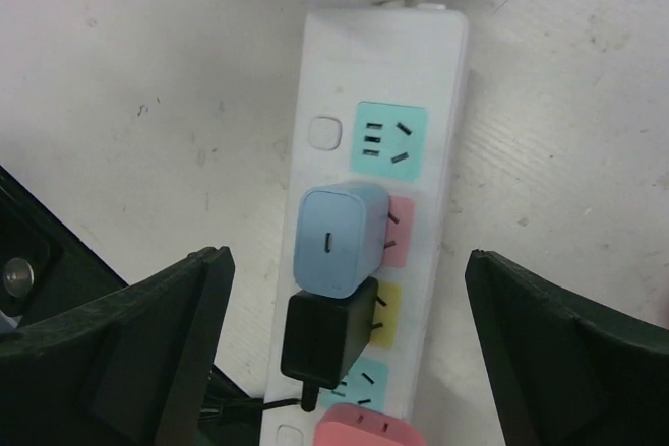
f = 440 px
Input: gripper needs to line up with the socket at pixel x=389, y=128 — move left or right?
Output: right
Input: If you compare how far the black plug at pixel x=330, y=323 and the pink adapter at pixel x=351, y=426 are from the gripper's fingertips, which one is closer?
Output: the black plug
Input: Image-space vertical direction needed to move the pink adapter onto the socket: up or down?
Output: up
